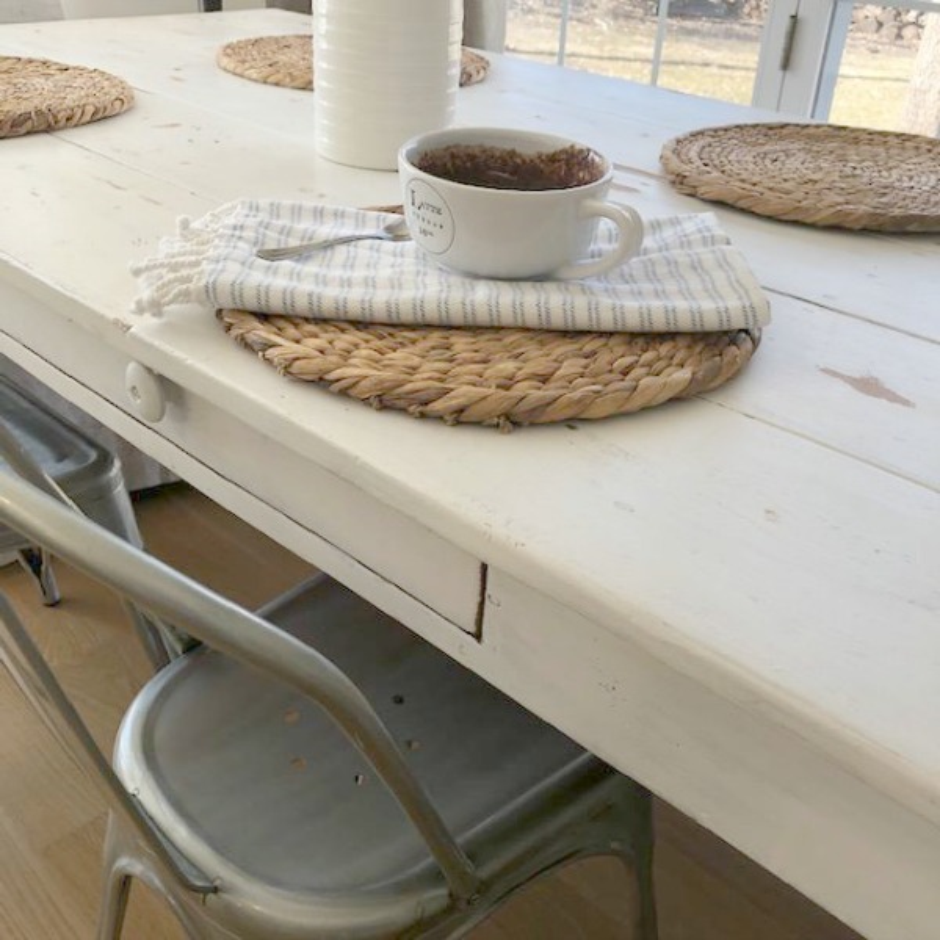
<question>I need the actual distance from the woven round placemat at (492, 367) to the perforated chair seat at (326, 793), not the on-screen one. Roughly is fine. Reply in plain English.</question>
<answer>The estimated distance from the perforated chair seat at (326, 793) to the woven round placemat at (492, 367) is 31 cm.</answer>
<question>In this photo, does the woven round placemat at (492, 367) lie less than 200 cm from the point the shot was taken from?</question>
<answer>Yep.</answer>
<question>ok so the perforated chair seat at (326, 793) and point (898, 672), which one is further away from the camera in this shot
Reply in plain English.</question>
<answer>In this photo, of the perforated chair seat at (326, 793) and point (898, 672), the more distant one is the perforated chair seat at (326, 793).</answer>
